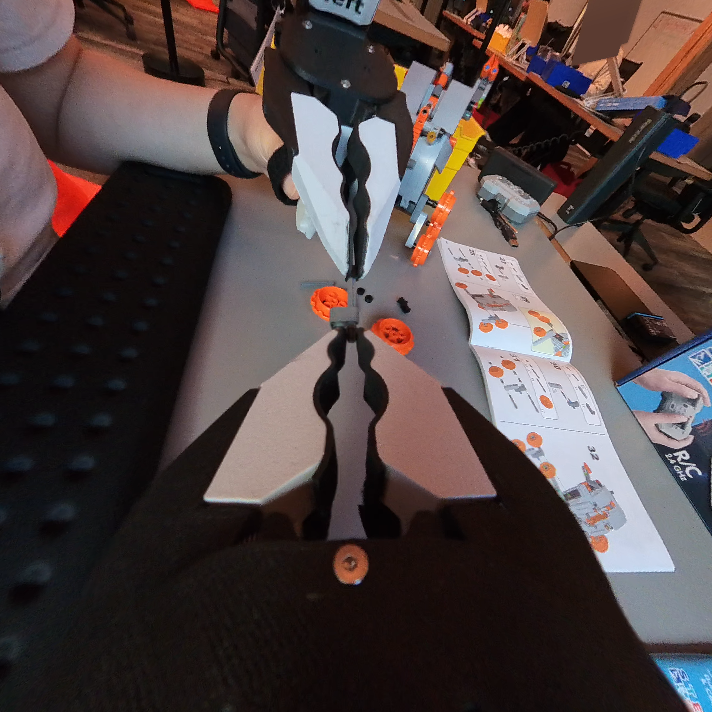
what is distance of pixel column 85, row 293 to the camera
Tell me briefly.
Approximately 19.3 centimeters.

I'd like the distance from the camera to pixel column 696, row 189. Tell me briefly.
204.6 centimeters from the camera.

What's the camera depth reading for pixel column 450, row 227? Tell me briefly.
Maybe 43.7 centimeters.

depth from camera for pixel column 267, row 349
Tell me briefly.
23.2 centimeters, roughly.

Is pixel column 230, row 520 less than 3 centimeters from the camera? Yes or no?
no

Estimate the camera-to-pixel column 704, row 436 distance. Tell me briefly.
Roughly 25.5 centimeters.

